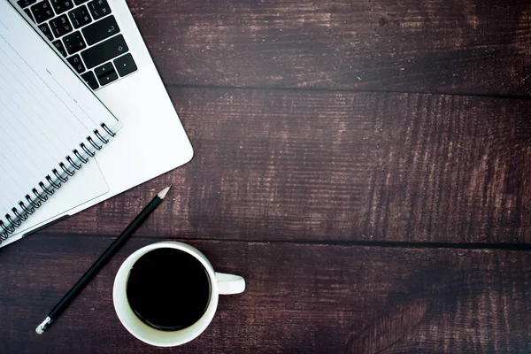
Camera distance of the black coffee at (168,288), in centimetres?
69.7
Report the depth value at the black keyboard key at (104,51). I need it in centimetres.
69.7
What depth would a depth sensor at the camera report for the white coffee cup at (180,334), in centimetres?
67.1
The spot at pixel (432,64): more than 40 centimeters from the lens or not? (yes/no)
Yes.
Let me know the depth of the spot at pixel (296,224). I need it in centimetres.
73.4
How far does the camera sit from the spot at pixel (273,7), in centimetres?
72.1
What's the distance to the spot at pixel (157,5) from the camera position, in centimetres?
71.8
